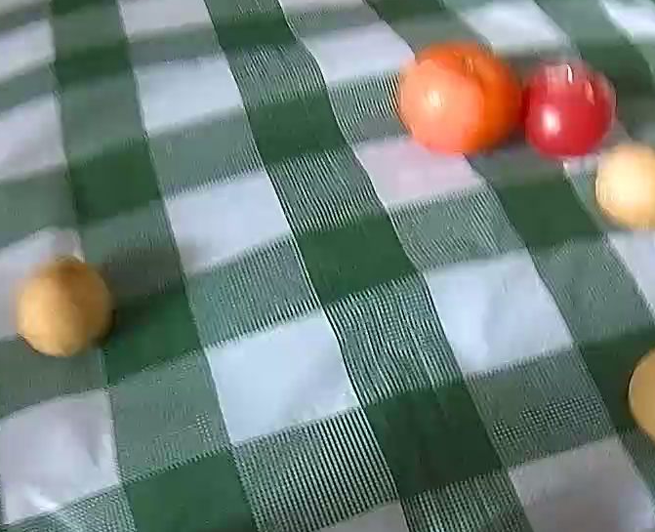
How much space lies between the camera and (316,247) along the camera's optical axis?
0.660 feet

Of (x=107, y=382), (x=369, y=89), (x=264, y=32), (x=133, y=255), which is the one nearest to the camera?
(x=107, y=382)

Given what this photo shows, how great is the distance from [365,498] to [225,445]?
36mm

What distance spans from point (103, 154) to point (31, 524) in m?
0.120

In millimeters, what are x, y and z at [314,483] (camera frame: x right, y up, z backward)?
(-3, -48, -158)

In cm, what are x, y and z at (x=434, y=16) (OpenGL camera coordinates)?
(3.9, 9.8, -26.7)

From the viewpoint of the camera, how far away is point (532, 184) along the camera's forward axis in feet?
0.703

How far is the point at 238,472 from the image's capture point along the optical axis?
0.526 ft

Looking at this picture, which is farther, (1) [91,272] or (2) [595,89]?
(2) [595,89]

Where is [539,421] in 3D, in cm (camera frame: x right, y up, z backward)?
(5.1, -3.6, -16.6)

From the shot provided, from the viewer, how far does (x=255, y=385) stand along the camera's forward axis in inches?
6.88

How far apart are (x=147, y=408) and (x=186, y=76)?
127mm

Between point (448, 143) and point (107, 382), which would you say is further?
point (448, 143)

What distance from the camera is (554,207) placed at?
0.209 meters

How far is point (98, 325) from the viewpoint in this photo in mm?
185

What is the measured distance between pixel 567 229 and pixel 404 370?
0.068m

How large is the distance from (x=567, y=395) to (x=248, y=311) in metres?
0.084

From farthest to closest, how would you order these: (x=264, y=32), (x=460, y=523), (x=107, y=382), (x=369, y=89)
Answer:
(x=264, y=32)
(x=369, y=89)
(x=107, y=382)
(x=460, y=523)

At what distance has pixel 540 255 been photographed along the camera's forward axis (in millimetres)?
198

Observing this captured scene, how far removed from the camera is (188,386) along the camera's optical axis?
0.577 feet

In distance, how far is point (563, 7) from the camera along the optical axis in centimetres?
26.9

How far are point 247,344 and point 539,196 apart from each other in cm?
9.7

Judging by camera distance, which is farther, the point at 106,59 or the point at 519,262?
the point at 106,59
